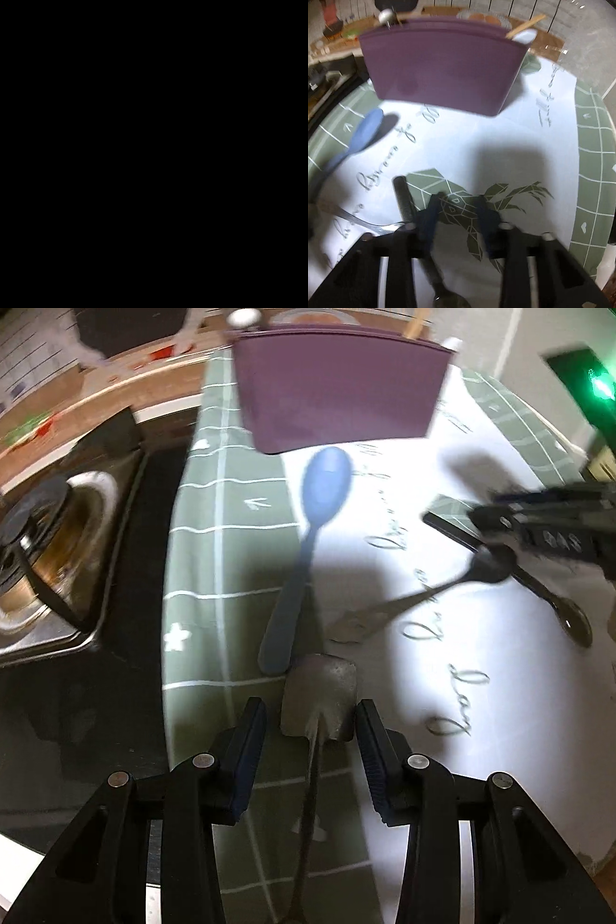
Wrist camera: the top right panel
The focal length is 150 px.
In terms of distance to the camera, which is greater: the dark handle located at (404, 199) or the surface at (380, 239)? The dark handle located at (404, 199)
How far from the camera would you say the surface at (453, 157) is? Roughly 15.0 centimeters
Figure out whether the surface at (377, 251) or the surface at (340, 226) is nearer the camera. The surface at (377, 251)
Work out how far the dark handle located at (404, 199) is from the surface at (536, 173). Roughly 14.5 centimeters
